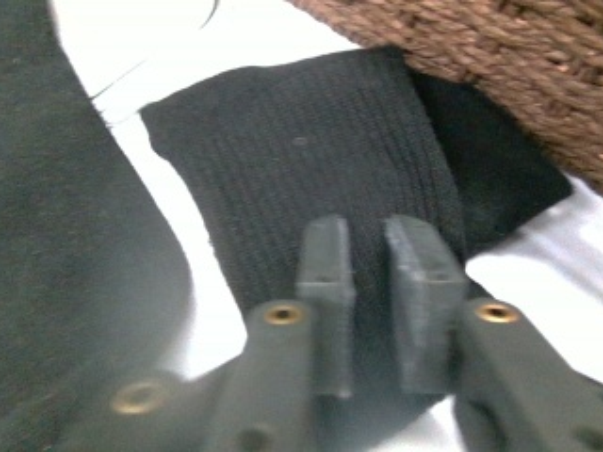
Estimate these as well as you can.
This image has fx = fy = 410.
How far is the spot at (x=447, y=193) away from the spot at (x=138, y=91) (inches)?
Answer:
approximately 4.7in
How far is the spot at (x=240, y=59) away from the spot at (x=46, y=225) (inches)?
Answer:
approximately 3.5in
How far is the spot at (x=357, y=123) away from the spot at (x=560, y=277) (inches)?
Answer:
approximately 2.8in
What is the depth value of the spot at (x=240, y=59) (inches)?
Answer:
approximately 6.2in
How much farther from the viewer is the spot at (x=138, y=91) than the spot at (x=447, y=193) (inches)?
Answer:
approximately 2.3in
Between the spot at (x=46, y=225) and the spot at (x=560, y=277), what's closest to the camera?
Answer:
the spot at (x=560, y=277)
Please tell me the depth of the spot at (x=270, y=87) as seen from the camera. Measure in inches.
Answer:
approximately 4.9in
